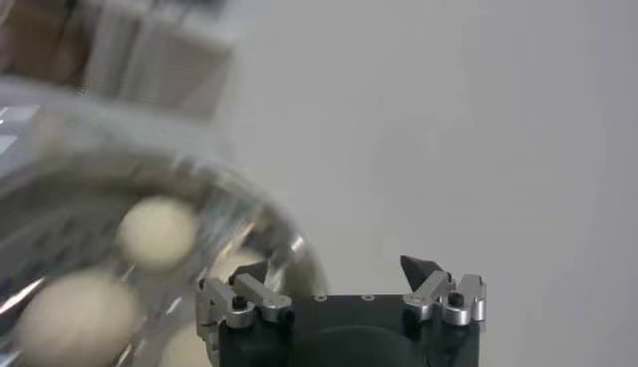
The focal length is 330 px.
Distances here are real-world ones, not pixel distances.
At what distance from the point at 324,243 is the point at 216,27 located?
63.1 centimetres

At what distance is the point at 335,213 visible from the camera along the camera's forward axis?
61.4 cm

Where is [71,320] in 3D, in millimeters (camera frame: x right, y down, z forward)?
(-186, 97, 242)

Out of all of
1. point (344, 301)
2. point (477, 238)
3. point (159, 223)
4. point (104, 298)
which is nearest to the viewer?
point (344, 301)

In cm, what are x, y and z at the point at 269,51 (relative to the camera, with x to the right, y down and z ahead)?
(-12.0, -32.0, 75.8)

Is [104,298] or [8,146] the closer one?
[104,298]

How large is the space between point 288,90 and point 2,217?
21.04 inches

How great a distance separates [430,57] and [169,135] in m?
0.592

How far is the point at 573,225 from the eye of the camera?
384 mm

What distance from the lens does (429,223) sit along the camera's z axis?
49.9 centimetres

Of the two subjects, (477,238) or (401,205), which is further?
(401,205)

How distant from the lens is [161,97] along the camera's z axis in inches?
43.27

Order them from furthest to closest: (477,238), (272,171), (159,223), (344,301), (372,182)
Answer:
1. (272,171)
2. (372,182)
3. (477,238)
4. (159,223)
5. (344,301)

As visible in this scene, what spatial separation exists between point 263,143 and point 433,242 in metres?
0.439

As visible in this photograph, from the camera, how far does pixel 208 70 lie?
92.0 centimetres

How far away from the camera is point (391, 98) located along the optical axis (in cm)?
55.4

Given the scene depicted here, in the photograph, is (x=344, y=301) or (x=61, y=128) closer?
(x=344, y=301)

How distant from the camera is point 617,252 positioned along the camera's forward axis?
14.09 inches

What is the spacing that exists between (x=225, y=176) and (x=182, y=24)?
0.510 metres

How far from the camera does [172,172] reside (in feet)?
1.231

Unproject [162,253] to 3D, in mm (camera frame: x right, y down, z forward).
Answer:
(-164, 66, 338)

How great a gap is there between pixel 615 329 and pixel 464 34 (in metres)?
0.417

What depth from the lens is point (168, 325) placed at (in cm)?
30.5
